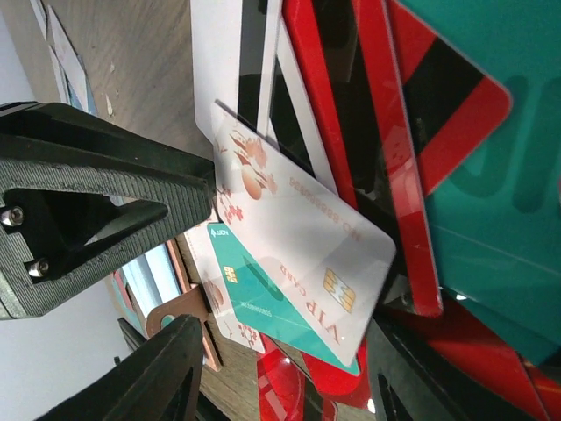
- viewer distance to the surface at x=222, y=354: 227 millimetres
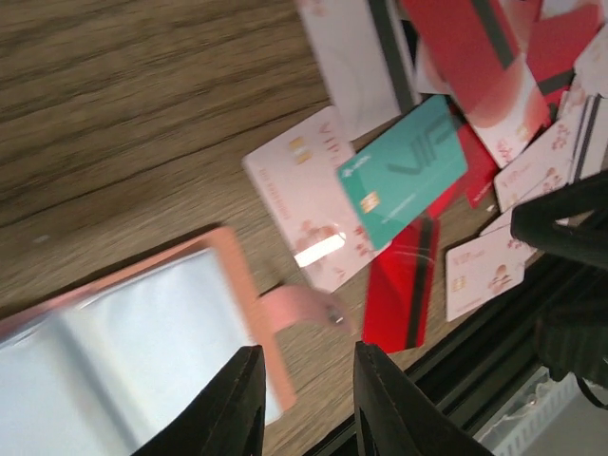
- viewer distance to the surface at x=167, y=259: 154 millimetres
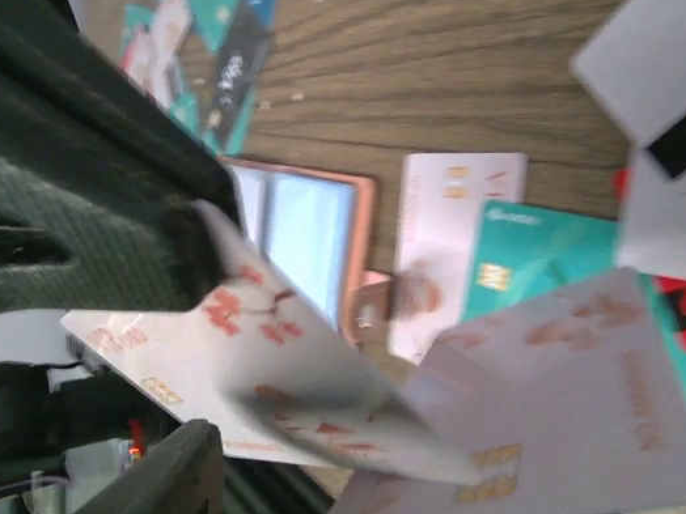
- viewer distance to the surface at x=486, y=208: 184 millimetres
